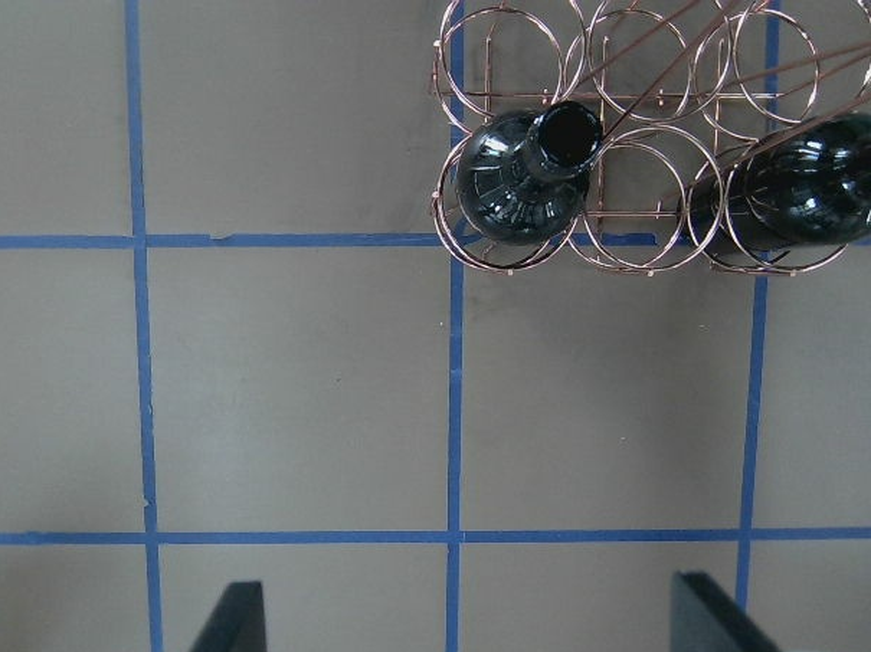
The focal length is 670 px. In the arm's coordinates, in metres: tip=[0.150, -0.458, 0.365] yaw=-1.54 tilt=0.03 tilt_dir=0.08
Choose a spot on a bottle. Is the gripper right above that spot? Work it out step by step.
Bottle: pixel (527, 161)
Spot straight below the gripper: (431, 389)
Error right in the image: about 0.038 m
Error up in the image: about 0.130 m
Image right, in the arm's axes = (cos(yaw), sin(yaw)) = (cos(-1.54), sin(-1.54)) = (0.031, -1.000)
Image up, in the arm's axes = (-sin(yaw), cos(yaw)) = (1.000, 0.031)
Move = error right * image right + error up * image up = 0.038 * (0.031, -1.000) + 0.130 * (1.000, 0.031) = (0.131, -0.034) m
Goal = tip + move = (0.150, -0.458) + (0.131, -0.034) = (0.281, -0.492) m
Distance to move = sqrt(0.131^2 + (-0.034)^2) = 0.135 m
Lined up (within 0.02 m)? 0.135 >= 0.02, so no
